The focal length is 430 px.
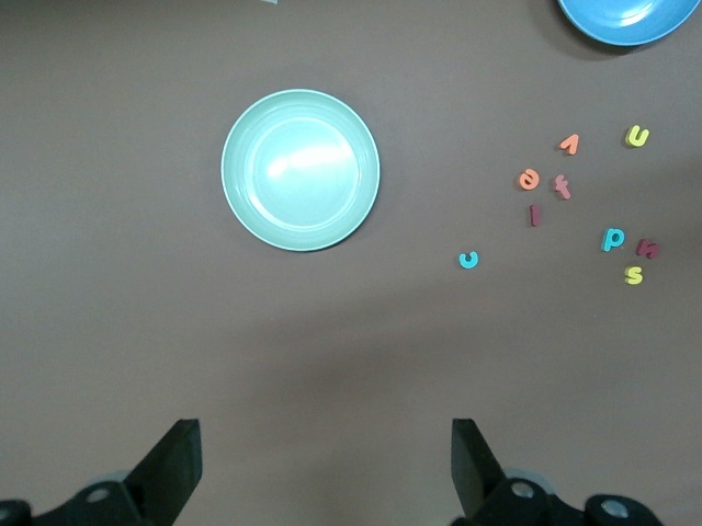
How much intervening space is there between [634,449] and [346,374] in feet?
1.444

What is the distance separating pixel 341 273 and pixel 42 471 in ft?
1.668

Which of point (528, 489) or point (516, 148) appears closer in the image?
point (528, 489)

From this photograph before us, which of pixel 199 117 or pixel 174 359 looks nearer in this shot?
pixel 199 117

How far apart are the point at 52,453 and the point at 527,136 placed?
2.571 feet

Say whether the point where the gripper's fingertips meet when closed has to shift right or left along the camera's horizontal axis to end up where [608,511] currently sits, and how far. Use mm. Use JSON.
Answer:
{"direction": "right", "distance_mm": 67}

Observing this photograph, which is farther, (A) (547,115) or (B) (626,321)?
(B) (626,321)

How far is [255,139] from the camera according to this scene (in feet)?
1.764

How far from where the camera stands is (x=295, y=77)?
53.8cm

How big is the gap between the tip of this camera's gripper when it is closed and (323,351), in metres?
0.425

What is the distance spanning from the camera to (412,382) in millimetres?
595

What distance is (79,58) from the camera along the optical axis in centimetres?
52.8

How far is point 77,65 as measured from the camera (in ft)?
1.734

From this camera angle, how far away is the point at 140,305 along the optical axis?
0.569m

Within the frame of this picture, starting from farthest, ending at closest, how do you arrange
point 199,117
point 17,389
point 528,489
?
point 17,389
point 199,117
point 528,489

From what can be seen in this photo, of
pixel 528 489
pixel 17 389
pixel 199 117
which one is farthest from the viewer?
pixel 17 389

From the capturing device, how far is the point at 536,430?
61.0 centimetres

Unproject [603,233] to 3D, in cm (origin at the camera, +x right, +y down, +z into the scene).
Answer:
(34.0, -4.6, 57.6)

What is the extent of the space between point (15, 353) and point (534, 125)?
76.0cm

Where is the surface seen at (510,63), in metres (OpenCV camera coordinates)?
(0.201, -0.264, 0.544)

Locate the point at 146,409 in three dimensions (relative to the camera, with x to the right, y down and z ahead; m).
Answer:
(-0.290, 0.197, 0.588)

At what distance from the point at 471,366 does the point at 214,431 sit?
372mm

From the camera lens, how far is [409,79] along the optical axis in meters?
0.543

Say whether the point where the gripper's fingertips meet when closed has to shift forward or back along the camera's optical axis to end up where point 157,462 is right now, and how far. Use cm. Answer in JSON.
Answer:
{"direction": "back", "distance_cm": 4.5}

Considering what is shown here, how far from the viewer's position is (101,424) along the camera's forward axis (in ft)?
1.933

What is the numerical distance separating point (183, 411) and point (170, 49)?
479 millimetres

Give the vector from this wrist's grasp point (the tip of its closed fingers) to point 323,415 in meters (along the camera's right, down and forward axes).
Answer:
(-0.034, 0.146, 0.433)
